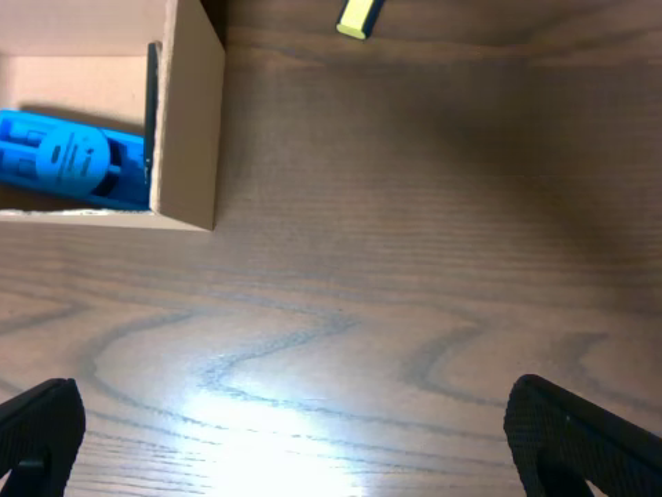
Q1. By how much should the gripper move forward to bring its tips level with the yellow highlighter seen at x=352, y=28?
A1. 27.0 centimetres

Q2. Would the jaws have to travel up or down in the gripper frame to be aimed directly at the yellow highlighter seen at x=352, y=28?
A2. Up

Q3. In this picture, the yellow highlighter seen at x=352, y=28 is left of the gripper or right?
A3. Right

